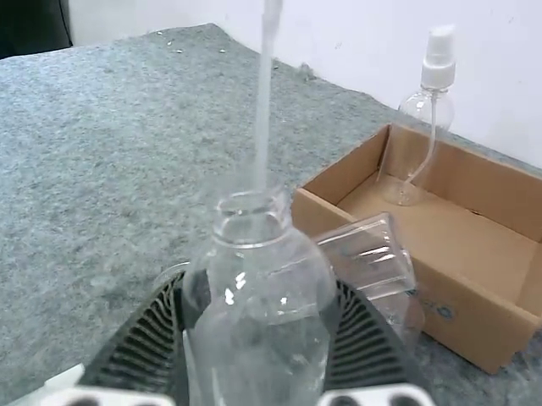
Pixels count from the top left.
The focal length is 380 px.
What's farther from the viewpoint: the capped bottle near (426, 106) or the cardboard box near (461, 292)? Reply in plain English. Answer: My answer is the capped bottle.
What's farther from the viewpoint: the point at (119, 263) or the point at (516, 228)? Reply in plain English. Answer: My answer is the point at (516, 228).
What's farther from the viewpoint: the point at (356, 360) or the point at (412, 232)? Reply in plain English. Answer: My answer is the point at (412, 232).
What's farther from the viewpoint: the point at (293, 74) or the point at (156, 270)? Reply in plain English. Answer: My answer is the point at (293, 74).
